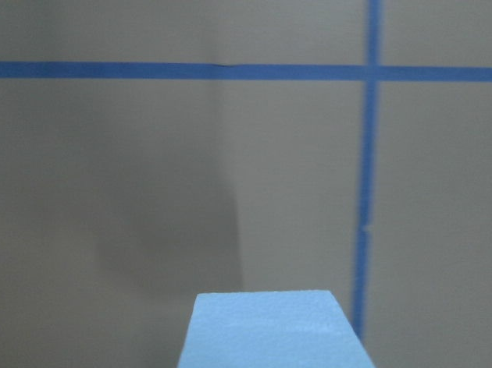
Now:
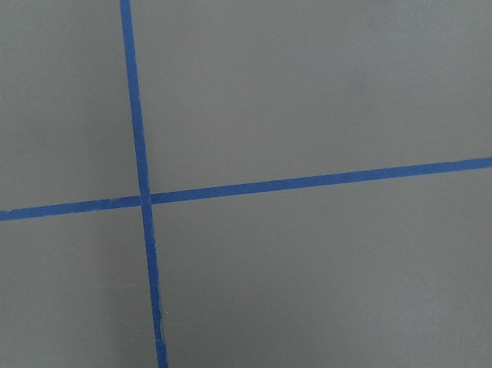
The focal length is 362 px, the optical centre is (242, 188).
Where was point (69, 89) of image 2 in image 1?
out of view
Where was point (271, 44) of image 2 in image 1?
out of view
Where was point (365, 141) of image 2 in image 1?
[80, 15]
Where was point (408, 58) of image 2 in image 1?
out of view
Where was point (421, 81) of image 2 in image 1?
out of view
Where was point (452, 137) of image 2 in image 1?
[221, 27]
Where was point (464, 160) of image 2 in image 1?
[237, 65]
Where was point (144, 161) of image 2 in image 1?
out of view
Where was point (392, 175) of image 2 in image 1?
[121, 77]
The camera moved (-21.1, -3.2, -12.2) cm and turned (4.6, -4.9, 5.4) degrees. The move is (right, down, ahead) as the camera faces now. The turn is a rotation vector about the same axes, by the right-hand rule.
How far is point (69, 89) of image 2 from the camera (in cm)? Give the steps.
In image 1: out of view, so can't triangulate
Depth by eye ~ 35.7 cm
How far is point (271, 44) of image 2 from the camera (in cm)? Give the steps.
In image 1: out of view, so can't triangulate
Depth by eye ~ 36.0 cm
